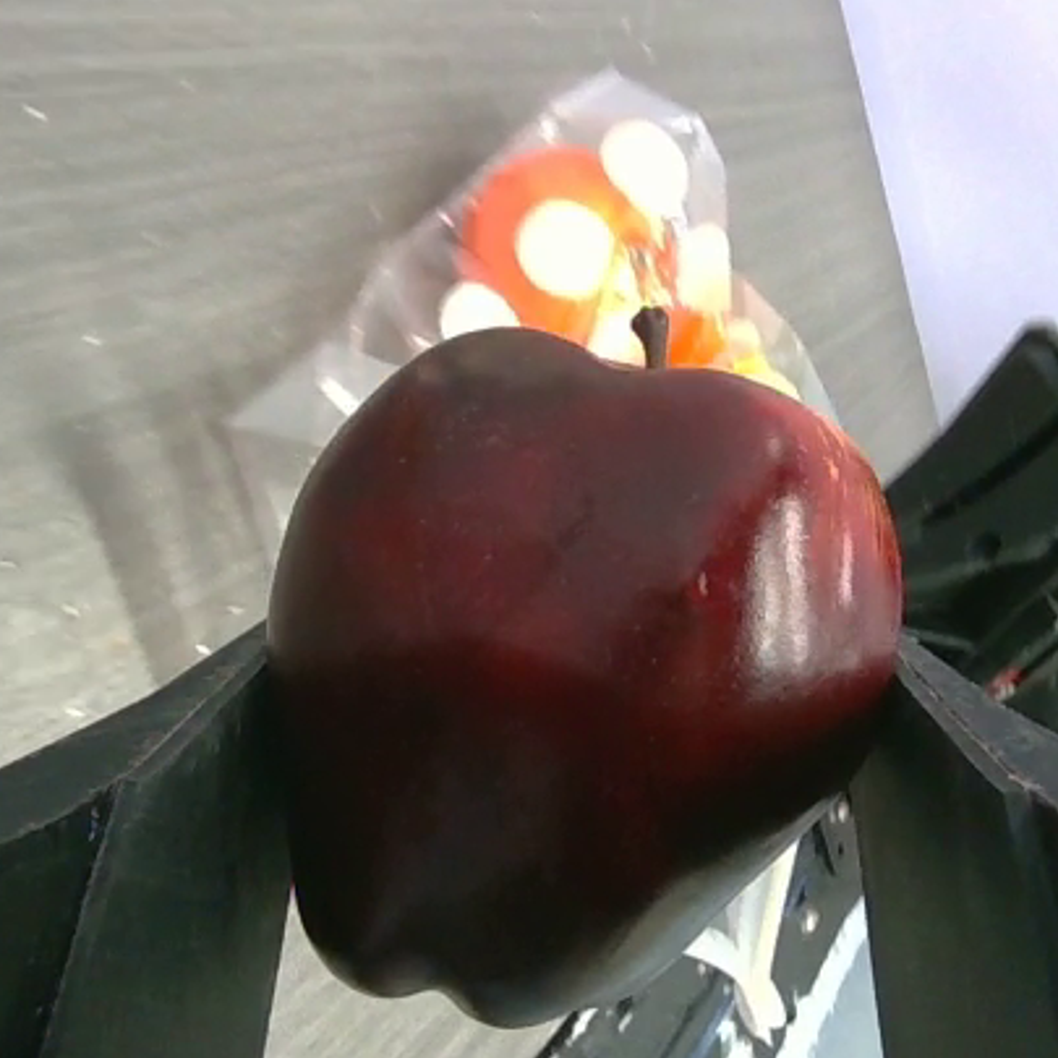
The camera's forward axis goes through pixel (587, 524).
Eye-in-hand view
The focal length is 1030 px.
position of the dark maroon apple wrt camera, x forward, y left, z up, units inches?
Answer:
(3.8, 0.0, -0.6)
